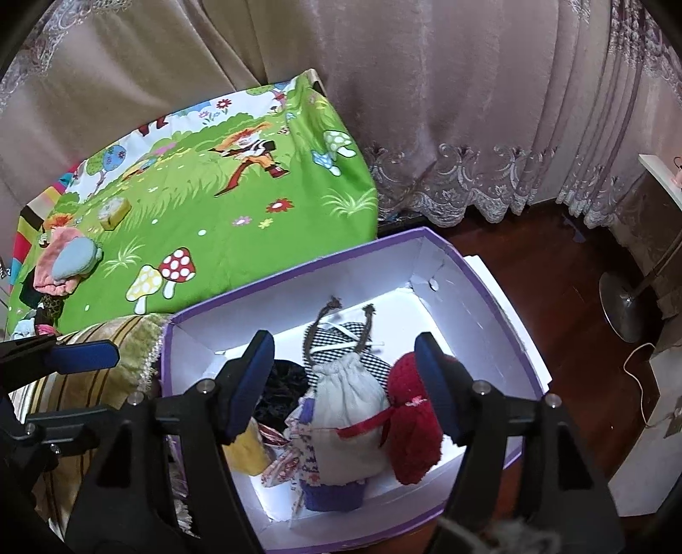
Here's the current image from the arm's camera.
| grey drawstring pouch position in the image | (x=350, y=409) |
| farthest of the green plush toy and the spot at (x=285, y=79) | Green plush toy not visible. |
| the purple-edged white box located at (x=489, y=298) camera range | 219 mm. |
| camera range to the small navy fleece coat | Not in frame. |
| farther one between the green cartoon sheet located at (x=221, y=212) and the spot at (x=253, y=261) | The green cartoon sheet located at (x=221, y=212). |
